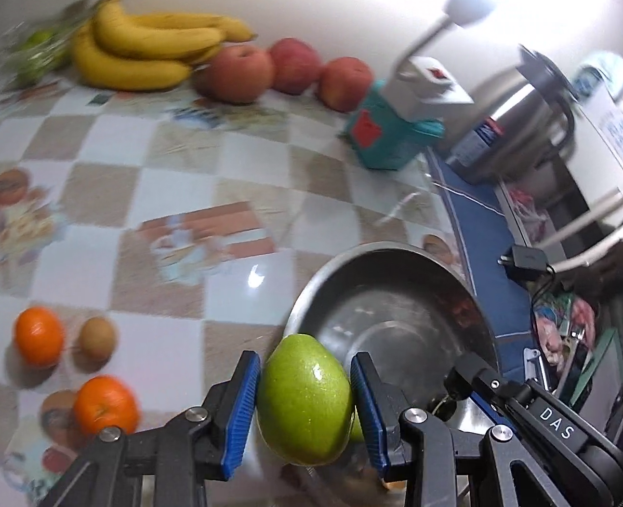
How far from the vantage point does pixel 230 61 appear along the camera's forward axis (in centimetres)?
25.0

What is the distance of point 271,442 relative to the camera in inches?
3.70

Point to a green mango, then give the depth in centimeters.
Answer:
[304, 400], 9.2 centimeters

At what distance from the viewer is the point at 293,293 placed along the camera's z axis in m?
0.22

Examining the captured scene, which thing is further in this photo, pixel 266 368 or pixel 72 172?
pixel 72 172

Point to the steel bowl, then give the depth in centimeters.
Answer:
[393, 255], 24.6 centimeters

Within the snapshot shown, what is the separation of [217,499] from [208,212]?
0.683ft

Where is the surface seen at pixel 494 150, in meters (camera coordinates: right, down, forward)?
(0.298, -0.174, 0.396)

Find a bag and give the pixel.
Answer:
(39, 50)

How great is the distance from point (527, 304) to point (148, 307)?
0.52m

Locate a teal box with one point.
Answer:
(386, 137)

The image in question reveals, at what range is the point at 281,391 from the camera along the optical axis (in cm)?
9.5

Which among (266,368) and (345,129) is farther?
(345,129)

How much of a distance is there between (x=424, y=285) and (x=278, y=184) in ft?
0.55

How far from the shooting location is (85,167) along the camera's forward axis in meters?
0.19

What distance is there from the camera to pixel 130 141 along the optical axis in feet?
0.71

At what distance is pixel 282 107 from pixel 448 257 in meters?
0.27

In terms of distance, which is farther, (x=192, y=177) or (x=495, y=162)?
(x=495, y=162)

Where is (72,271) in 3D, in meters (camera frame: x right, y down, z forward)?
(-0.165, 0.008, 0.156)

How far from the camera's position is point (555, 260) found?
43.0cm

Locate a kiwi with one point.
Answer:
(97, 338)

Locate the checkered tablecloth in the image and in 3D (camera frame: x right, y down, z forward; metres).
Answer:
(152, 158), at (-0.135, -0.084, 0.220)

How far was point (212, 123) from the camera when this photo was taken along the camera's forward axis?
26.4 centimetres
